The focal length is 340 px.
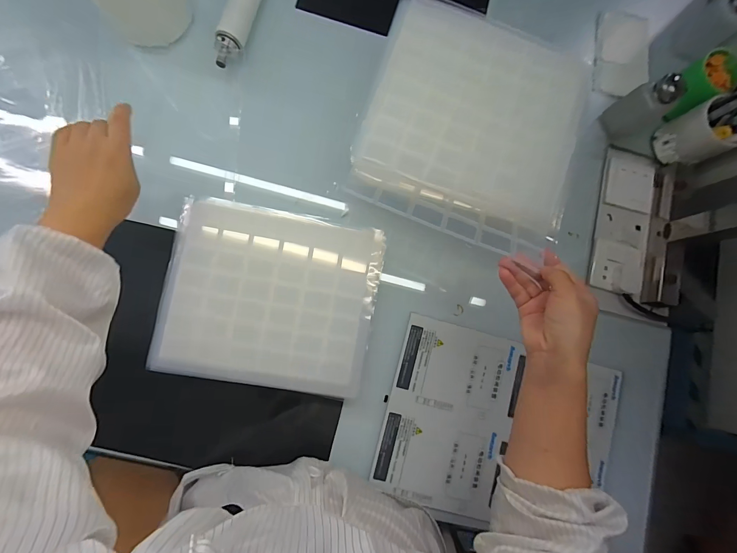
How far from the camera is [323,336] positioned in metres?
0.47

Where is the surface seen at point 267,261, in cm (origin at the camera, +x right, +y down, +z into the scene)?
(-14.2, -2.1, 47.4)

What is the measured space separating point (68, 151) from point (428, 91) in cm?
42.4

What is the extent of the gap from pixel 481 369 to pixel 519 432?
184 millimetres

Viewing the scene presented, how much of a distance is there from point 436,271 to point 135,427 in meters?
0.73

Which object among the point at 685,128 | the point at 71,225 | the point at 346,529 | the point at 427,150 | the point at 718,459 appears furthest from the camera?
the point at 718,459

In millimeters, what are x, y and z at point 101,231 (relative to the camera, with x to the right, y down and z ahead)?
(-287, -48, 362)

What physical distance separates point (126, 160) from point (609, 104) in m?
0.77

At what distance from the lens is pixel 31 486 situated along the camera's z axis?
7.97 inches

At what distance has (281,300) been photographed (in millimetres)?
470

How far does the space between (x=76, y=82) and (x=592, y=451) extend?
0.98 m

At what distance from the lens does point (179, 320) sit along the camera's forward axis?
1.485 feet

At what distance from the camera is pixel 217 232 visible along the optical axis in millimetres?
471

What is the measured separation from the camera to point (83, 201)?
34.7cm

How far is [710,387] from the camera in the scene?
0.64 meters

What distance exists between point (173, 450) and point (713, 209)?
44.25 inches

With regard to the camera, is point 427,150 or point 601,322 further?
point 601,322

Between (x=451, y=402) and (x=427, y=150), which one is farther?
(x=451, y=402)

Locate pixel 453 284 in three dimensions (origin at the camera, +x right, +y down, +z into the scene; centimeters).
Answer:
(17.6, 1.6, 70.2)

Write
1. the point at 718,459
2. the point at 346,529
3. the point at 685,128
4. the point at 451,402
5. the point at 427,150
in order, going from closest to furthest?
the point at 346,529 → the point at 427,150 → the point at 451,402 → the point at 685,128 → the point at 718,459

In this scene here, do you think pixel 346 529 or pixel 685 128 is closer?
pixel 346 529

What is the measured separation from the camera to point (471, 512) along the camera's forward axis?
0.50m

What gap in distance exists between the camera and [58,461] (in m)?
0.22
